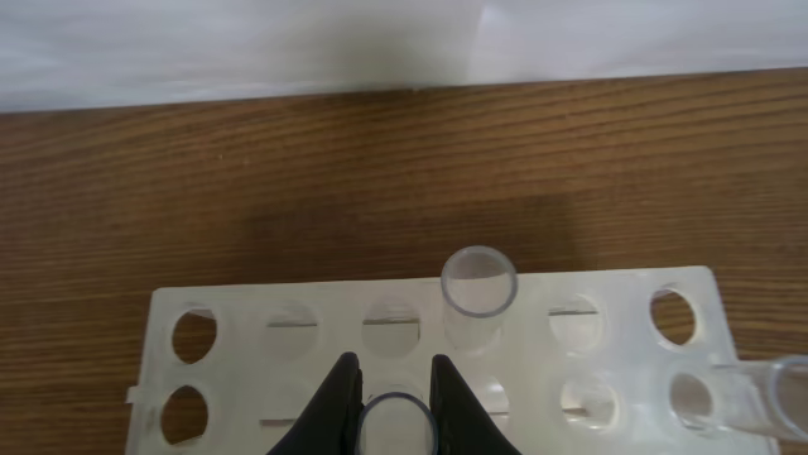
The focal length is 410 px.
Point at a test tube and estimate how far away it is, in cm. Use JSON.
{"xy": [477, 277], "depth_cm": 13.1}
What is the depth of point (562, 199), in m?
0.238
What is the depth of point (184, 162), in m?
0.251
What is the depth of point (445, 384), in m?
0.081
